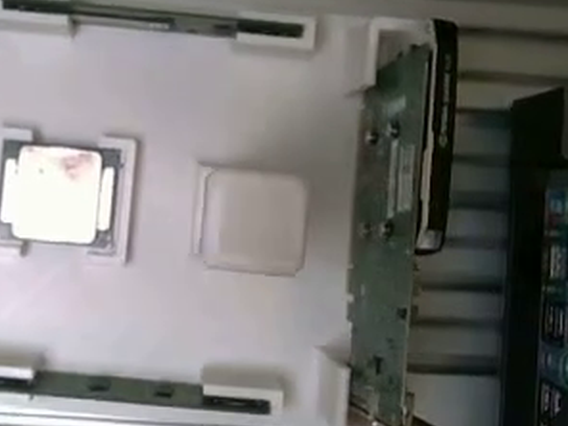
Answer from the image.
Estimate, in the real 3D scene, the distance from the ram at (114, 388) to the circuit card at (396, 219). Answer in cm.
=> about 14.4 centimetres
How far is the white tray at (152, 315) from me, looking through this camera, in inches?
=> about 13.7 inches
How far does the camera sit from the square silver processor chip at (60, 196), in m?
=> about 0.327 metres
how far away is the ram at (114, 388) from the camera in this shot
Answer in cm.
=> about 33.5 centimetres
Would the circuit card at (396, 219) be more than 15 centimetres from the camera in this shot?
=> yes
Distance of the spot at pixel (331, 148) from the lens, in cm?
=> about 35.8 centimetres
